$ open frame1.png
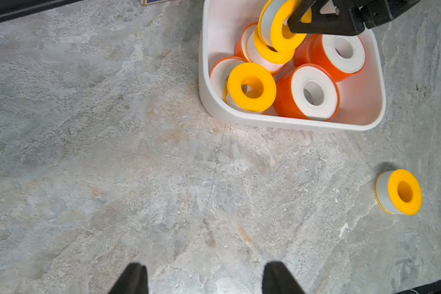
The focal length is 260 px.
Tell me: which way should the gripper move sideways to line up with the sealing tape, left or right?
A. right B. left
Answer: A
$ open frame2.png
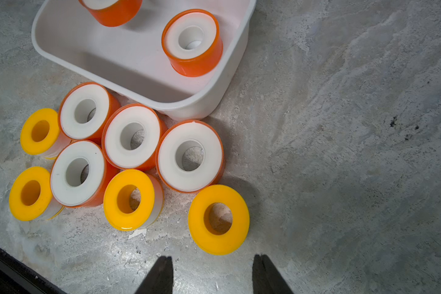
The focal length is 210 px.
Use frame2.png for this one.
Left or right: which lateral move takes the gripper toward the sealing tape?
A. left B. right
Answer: A
